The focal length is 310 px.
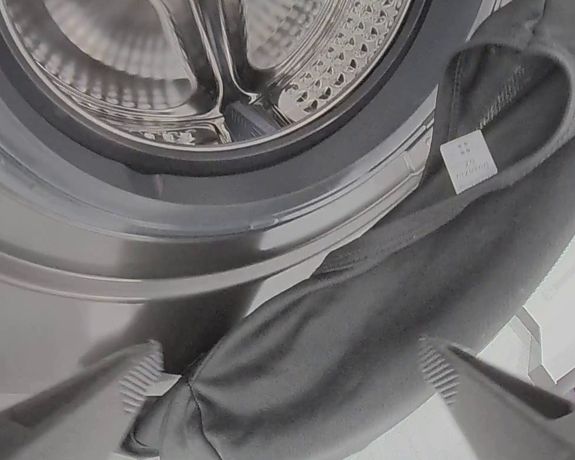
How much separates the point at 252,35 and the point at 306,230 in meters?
0.322

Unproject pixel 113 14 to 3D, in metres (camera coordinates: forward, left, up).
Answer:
(0.285, 0.214, 0.255)

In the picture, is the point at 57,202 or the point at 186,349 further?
the point at 186,349

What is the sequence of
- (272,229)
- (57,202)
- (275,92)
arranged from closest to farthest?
1. (57,202)
2. (272,229)
3. (275,92)

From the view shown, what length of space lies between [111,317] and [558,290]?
110.18 inches

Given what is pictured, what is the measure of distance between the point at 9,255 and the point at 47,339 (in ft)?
0.303

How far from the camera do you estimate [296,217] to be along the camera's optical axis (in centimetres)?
23.9

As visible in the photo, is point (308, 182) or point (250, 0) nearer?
point (308, 182)

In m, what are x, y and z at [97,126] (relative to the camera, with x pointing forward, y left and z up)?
(0.173, 0.124, 0.064)

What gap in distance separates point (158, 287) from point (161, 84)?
0.321m

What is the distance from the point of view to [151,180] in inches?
7.67

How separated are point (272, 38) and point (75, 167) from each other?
40.3cm

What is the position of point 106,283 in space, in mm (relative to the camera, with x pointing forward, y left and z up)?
(188, 120, -38)

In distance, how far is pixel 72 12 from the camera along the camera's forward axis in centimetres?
26.0

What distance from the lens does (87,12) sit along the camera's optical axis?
0.268 meters

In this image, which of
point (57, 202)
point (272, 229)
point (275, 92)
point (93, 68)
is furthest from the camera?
point (275, 92)

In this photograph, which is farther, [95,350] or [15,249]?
[95,350]

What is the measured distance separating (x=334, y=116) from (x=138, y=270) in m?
0.203

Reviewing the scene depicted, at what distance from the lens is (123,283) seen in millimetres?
197

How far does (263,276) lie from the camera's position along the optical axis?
0.267 meters

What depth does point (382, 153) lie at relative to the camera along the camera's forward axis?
226 millimetres

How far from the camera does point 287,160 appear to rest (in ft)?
0.855

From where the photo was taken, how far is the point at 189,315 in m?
0.253
